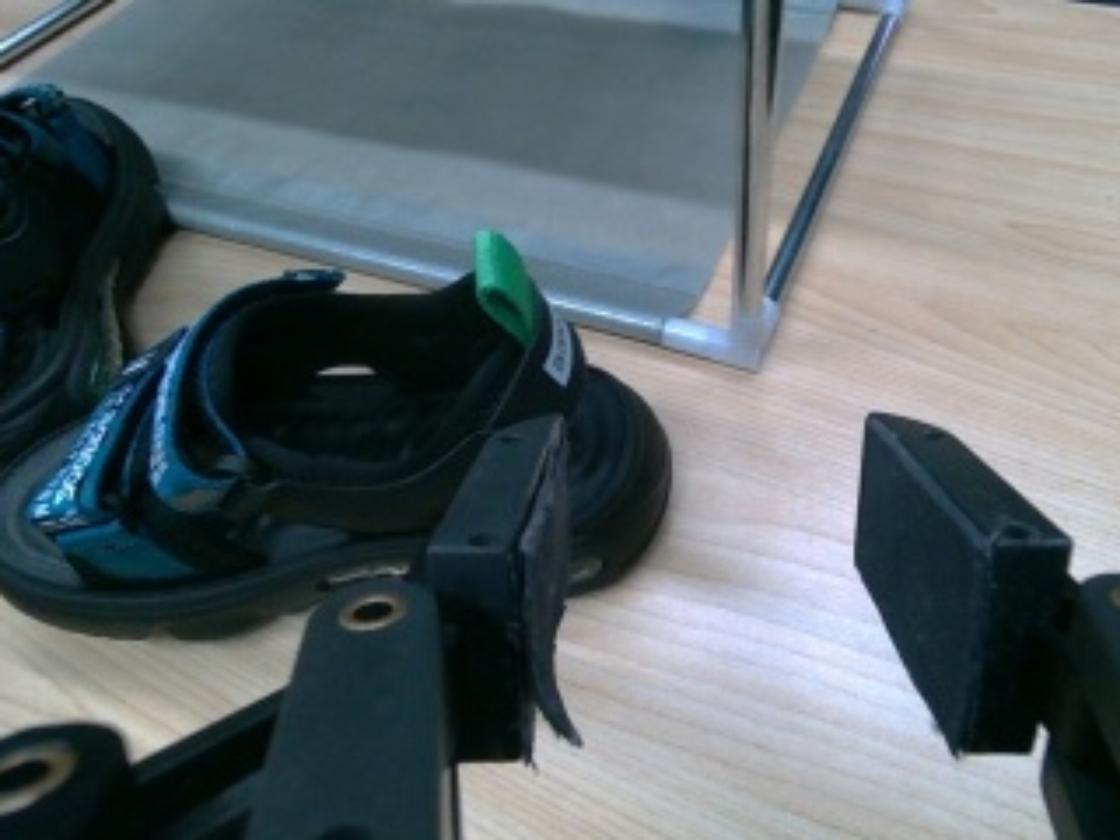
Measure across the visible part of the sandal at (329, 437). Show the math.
Actual span: about 18.1 cm
Endpoints: (1, 478), (640, 399)
Apparent span = sqrt((640 - 1)^2 + (478 - 399)^2) = 644 px
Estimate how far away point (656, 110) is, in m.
0.362
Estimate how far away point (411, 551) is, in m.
0.209
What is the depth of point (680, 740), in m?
0.197
